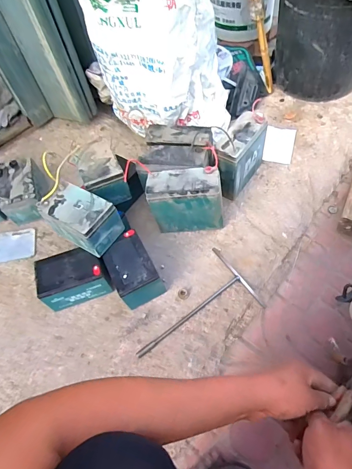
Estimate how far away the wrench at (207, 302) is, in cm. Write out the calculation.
Edge pixels: (136, 354), (263, 302)
Physical size across the view ≈ 32.3 cm
Apparent size = √((263 - 136)² + (354 - 302)²) = 137 px
Focal length ≈ 330 px
Depth = focal length · physical size / apparent size = 330 · 32.3 / 137 = 77.8 cm
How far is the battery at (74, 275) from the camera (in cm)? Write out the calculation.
Edge pixels: (35, 290), (104, 267)
Physical size across the view ≈ 17.4 cm
Apparent size = √((104 - 35)² + (290 - 267)²) = 73 px
Depth = focal length · physical size / apparent size = 330 · 17.4 / 73 = 78.7 cm
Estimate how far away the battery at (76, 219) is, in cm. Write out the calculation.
Edge pixels: (42, 200), (113, 243)
Physical size across the view ≈ 19.1 cm
Apparent size = √((113 - 42)² + (243 - 200)²) = 83 px
Depth = focal length · physical size / apparent size = 330 · 19.1 / 83 = 75.9 cm
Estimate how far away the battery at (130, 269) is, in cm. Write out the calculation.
Edge pixels: (115, 241), (148, 302)
Physical size across the view ≈ 16.7 cm
Apparent size = √((148 - 115)² + (302 - 241)²) = 69 px
Depth = focal length · physical size / apparent size = 330 · 16.7 / 69 = 79.9 cm
